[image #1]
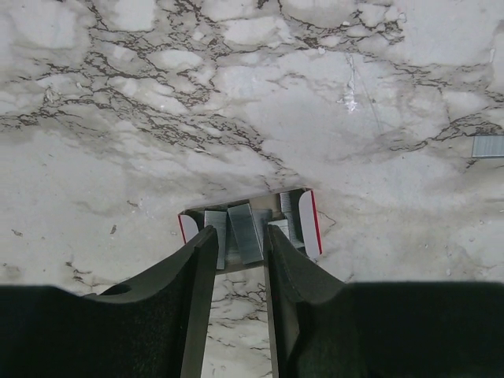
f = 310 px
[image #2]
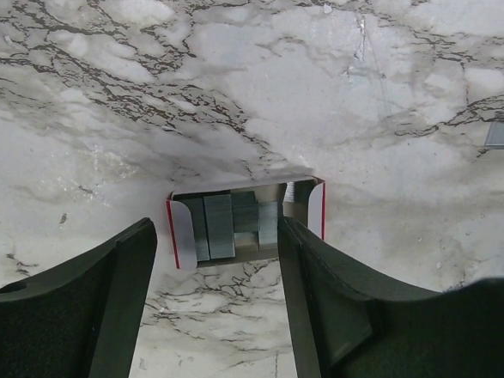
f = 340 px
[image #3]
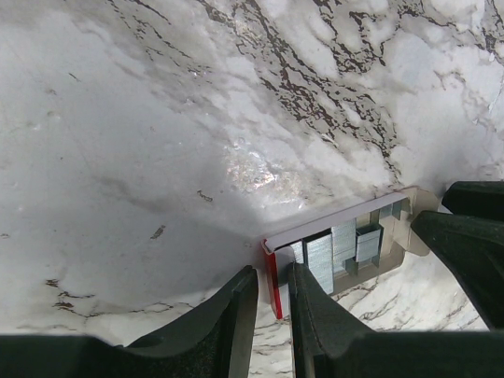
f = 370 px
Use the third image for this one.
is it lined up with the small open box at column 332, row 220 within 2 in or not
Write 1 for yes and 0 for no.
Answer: 1
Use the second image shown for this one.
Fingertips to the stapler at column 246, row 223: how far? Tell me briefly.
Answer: I'd put it at 0.8 in.
